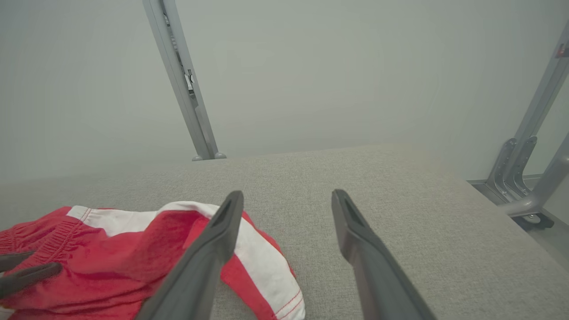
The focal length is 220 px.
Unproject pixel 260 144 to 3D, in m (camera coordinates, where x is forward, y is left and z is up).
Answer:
(0.727, 0.079, 0.111)

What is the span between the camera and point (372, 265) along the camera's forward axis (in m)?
0.068

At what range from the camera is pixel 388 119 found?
0.667 metres

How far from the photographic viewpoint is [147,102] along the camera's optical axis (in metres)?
0.638

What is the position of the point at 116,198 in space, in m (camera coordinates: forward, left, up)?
(0.344, 0.266, -0.032)

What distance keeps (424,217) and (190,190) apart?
326mm

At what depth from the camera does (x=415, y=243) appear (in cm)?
23.1

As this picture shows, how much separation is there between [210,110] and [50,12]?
44.9cm

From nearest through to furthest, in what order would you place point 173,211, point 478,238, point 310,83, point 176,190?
point 173,211, point 478,238, point 176,190, point 310,83

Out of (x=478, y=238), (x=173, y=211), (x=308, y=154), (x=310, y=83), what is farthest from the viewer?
(x=310, y=83)

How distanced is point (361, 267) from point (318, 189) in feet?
0.818

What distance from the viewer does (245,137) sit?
71.3 cm

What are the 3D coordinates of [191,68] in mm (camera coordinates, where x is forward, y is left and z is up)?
(597, 253, 302)

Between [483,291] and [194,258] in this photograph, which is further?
[483,291]

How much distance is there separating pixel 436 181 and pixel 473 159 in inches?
23.24

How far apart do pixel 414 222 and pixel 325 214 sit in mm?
103

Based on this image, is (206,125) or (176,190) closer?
(176,190)

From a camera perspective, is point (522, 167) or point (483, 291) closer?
point (483, 291)

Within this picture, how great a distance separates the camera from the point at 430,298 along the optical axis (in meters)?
0.184

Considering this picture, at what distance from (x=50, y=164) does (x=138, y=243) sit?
924mm

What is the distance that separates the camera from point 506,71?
576mm

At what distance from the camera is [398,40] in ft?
1.803

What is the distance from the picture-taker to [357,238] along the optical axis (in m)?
0.078
